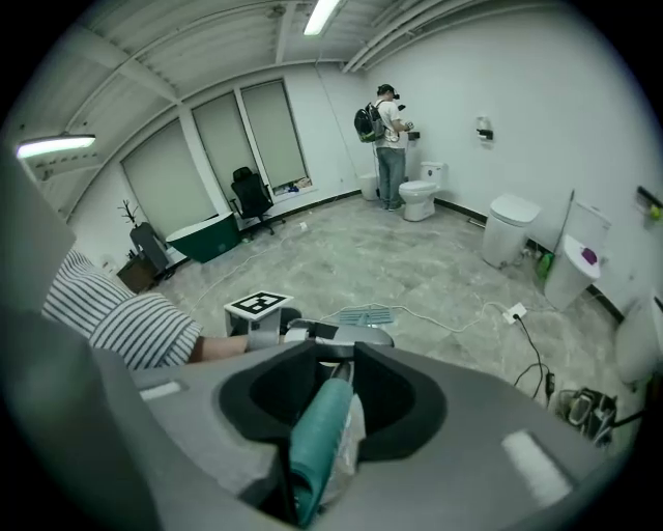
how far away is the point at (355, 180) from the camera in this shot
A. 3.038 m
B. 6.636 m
A
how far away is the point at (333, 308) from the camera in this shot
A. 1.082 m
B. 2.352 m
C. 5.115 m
A
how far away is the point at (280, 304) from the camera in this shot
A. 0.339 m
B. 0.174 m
B
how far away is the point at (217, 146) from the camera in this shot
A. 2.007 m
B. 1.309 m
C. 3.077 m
A
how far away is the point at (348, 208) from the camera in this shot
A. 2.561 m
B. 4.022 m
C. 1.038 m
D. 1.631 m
A
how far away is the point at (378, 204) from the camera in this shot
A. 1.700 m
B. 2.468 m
B
